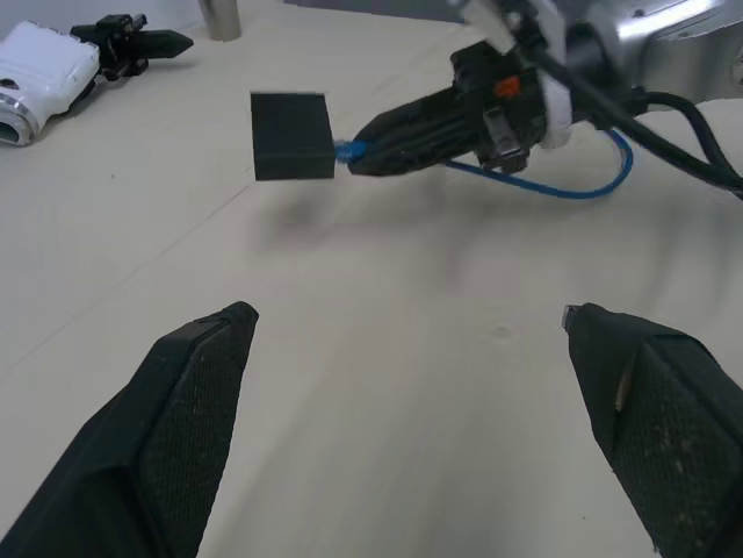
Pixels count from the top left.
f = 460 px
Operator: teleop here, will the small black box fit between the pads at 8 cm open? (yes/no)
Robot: Yes
